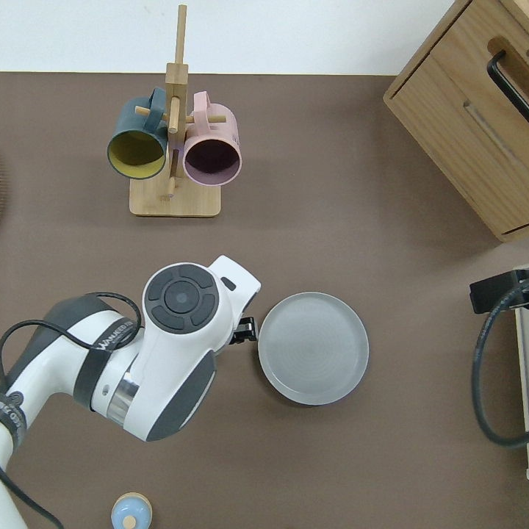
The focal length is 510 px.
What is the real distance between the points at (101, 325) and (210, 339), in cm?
10.9
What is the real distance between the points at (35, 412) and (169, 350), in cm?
14.4
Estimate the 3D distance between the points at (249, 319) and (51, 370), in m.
0.298
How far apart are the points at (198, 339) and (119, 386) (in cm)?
8.9
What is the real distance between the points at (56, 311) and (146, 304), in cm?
10.3
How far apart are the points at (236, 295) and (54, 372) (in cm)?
22.7
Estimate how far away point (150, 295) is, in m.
0.466
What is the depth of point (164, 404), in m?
0.473
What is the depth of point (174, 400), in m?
0.476
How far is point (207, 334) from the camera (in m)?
0.468
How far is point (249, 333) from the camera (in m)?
0.691
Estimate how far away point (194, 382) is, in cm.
48.5
